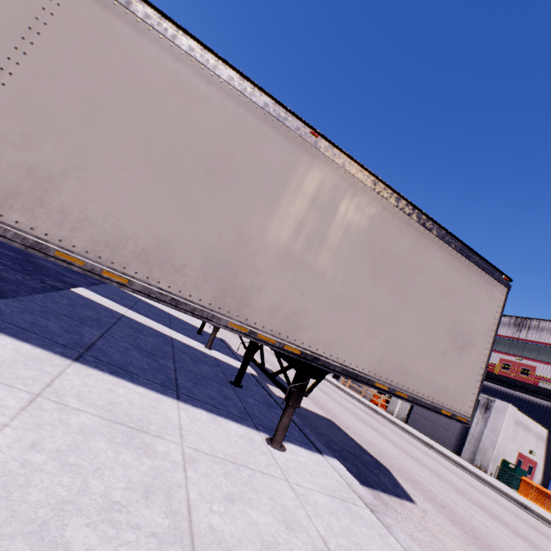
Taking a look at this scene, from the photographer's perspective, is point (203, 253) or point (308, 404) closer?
point (203, 253)

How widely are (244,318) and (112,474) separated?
72.9 inches

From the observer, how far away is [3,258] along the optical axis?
8.88m

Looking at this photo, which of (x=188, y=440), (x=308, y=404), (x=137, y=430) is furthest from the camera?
(x=308, y=404)

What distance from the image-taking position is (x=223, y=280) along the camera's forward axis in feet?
10.6

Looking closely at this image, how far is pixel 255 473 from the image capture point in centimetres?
275

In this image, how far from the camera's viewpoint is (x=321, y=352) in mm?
3727

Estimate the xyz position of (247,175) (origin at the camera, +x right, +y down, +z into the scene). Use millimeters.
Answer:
(-339, -1217, 3342)

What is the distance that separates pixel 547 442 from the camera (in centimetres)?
2103

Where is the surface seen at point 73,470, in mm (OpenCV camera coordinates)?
(-1226, 1184, 1673)

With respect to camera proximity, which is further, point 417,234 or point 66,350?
point 417,234

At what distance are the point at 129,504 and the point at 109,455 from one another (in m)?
0.44

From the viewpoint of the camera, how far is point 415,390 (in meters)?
4.37

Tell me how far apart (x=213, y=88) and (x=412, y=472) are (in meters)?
10.5

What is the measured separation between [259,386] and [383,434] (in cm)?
910

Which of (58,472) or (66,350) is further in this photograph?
(66,350)

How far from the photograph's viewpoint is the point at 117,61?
2.83 metres

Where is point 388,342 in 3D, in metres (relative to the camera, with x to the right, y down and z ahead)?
(1.71, 1.01, 4.16)

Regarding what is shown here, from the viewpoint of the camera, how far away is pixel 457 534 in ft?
16.5

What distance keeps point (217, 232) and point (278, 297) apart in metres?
1.10

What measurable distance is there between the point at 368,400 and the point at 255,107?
3210 cm

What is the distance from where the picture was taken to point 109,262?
280cm

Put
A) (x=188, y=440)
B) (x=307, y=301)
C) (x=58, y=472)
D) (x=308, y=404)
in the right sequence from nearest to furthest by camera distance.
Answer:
1. (x=58, y=472)
2. (x=188, y=440)
3. (x=307, y=301)
4. (x=308, y=404)
